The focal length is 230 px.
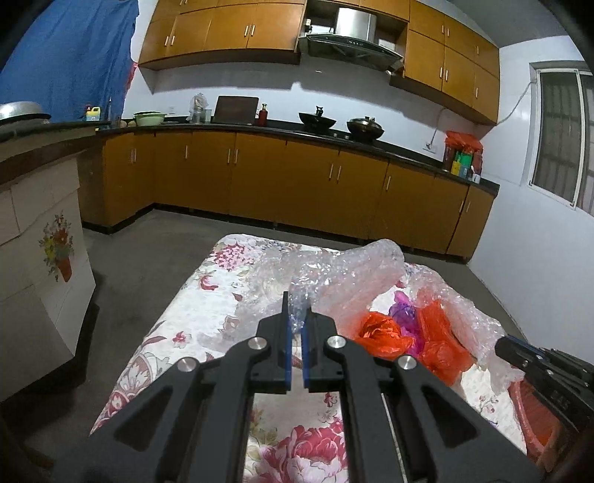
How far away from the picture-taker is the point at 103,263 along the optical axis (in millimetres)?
1019

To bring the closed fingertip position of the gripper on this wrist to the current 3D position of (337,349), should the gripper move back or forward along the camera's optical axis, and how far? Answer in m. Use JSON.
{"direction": "back", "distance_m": 0.057}

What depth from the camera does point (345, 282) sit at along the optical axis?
0.130 meters

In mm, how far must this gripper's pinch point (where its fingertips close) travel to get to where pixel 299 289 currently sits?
16

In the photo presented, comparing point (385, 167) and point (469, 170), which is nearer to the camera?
point (385, 167)

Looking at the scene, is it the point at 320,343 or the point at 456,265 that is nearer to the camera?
the point at 320,343

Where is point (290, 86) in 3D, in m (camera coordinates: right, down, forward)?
(-0.042, -1.460, 1.769)

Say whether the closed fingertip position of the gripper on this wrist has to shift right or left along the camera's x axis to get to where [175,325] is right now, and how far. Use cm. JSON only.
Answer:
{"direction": "left", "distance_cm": 16.3}

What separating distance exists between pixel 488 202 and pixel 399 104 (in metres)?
1.255

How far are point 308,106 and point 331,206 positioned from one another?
101.4cm

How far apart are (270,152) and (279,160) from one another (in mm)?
91

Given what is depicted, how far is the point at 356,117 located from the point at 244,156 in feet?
3.670

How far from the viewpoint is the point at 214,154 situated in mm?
1564

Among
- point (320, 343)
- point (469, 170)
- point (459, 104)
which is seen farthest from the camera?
point (469, 170)

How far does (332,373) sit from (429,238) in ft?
6.616

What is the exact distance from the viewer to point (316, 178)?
63.11 inches

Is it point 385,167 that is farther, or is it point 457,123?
point 457,123

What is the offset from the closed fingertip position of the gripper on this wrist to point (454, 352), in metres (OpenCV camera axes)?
(0.192, 0.097, 0.071)

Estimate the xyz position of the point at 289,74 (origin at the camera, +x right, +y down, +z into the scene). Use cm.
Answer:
(-5.2, -157.8, 171.5)

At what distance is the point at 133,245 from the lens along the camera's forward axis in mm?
1255

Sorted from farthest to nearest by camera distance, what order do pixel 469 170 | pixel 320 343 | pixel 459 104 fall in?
1. pixel 469 170
2. pixel 459 104
3. pixel 320 343

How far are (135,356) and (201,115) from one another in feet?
7.049

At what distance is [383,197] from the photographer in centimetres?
161.8

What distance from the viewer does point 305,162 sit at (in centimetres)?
155.6

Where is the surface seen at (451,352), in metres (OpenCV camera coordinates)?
(0.189, 0.133, 0.205)

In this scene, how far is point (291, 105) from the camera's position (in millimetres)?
1849

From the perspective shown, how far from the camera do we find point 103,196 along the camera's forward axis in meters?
1.151
